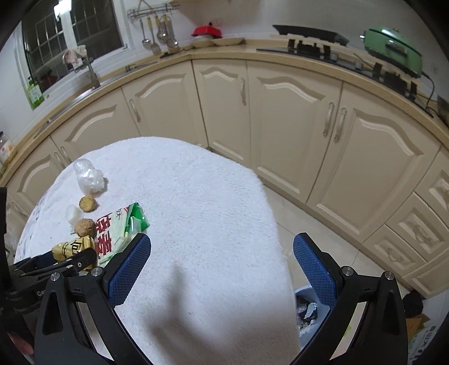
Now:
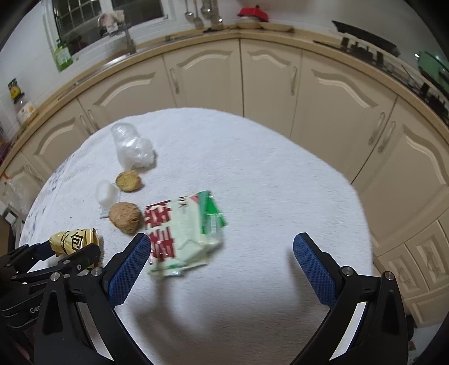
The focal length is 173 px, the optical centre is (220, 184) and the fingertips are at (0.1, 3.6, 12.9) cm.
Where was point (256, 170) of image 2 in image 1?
[175, 181]
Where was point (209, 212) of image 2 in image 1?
[134, 216]
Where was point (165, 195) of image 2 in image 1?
[111, 210]
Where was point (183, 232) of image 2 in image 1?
[116, 233]
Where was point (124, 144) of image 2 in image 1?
[81, 175]
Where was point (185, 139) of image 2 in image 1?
[127, 166]
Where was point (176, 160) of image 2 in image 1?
[120, 183]
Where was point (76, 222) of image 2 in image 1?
[55, 240]
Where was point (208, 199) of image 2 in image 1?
[134, 207]
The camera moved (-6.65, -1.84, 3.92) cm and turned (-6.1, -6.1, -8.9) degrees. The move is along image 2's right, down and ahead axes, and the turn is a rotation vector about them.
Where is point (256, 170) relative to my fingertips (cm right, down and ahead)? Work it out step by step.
Match in image 1: (175, 181)
Lens distortion: small
With the camera's turn undone = (175, 181) rotated by (6.1, 6.1, 8.9) degrees = (196, 157)
Parallax in x = 196 - 256 = -60 px
Pixels from centre = 196 - 220 = -24 px
Depth = (focal length * move right - pixels from centre * move ahead) / parallax = (173 * (-6.65) - (-24) * 3.92) / (-60) = (-1150.45 - (-94.08)) / (-60) = -1056.37 / (-60) = 17.6 cm
Right of the camera = (x - centre x) * depth / focal length = (256 - 220) * 17.6 / 173 = 3.7 cm
Down from the camera = (y - centre y) * depth / focal length = (170 - 184) * 17.6 / 173 = -1.4 cm
Offset = (right, down, depth) - fingertips = (3.7, -1.4, 17.6) - (0.1, 3.6, 12.9) = (3.6, -5.0, 4.7) cm
Between the fingers? no
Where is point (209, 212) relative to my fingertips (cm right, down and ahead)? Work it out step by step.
Match in image 1: (134, 216)
Lens distortion: too large to triangulate
Estimated depth ≈ 13.8 cm
Right of the camera = (x - centre x) * depth / focal length = (209 - 220) * 13.8 / 173 = -0.9 cm
Down from the camera = (y - centre y) * depth / focal length = (212 - 184) * 13.8 / 173 = 2.2 cm
Offset = (right, down, depth) - fingertips = (-0.9, 2.2, 13.8) - (0.1, 3.6, 12.9) = (-1.0, -1.4, 0.9) cm
Between the fingers? maybe
